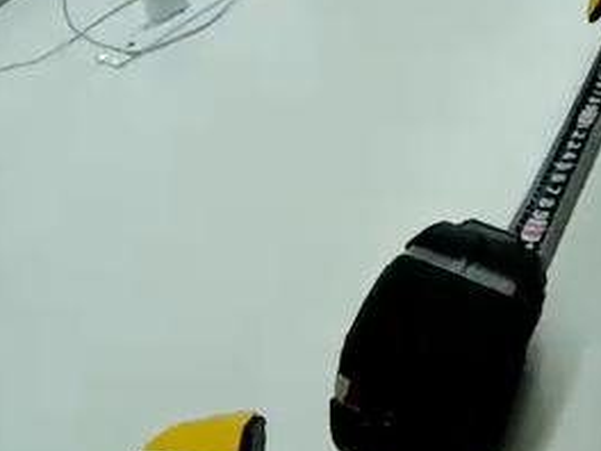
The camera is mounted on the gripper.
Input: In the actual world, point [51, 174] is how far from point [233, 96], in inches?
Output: roughly 6.1 inches
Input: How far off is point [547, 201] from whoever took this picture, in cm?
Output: roughly 21.8 centimetres
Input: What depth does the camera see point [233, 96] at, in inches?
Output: roughly 13.6 inches
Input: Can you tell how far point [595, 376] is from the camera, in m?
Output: roughly 0.165 metres
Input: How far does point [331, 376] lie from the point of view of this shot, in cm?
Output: roughly 19.8 centimetres
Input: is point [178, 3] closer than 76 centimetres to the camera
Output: yes
